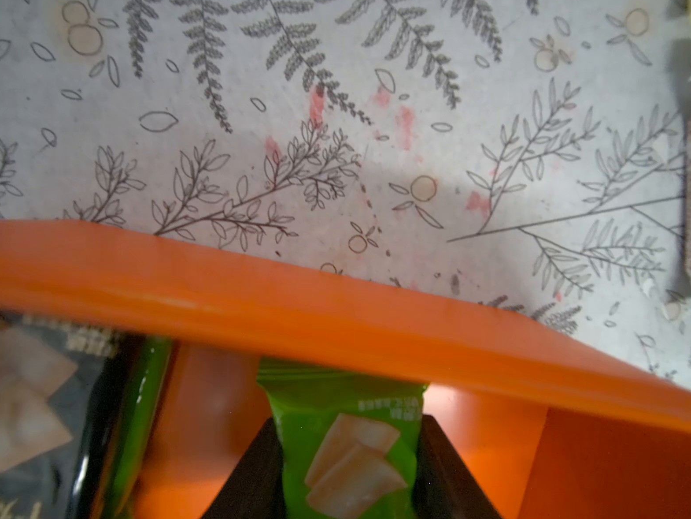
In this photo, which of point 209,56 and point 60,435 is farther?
point 209,56

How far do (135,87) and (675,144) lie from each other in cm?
17.5

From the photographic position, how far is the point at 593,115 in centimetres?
9.9

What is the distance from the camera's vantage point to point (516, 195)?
99mm

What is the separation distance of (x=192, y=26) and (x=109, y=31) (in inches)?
0.89

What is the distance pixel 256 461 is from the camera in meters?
0.072

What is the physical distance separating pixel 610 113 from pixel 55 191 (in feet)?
0.576

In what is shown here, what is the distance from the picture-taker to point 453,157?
9.6 cm

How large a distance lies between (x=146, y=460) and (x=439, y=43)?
15.4cm

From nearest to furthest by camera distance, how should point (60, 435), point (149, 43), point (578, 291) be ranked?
point (60, 435) → point (149, 43) → point (578, 291)

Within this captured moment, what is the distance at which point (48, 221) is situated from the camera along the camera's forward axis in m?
0.078

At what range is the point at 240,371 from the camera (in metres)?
0.095

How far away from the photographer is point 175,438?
95 mm

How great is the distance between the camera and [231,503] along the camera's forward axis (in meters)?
0.060

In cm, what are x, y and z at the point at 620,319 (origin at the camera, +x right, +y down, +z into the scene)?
(10.0, 2.0, 10.9)

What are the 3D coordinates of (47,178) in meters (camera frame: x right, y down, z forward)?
(-0.086, -0.022, 0.084)

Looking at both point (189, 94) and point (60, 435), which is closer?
point (60, 435)

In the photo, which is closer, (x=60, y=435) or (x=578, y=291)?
(x=60, y=435)

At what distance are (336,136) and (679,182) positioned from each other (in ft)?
0.398

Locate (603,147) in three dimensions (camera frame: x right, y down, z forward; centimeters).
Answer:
(8.7, -3.5, 10.1)

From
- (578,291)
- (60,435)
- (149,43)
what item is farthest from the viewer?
(578,291)

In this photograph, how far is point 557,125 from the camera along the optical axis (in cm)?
9.8

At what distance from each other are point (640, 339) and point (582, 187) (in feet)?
0.194
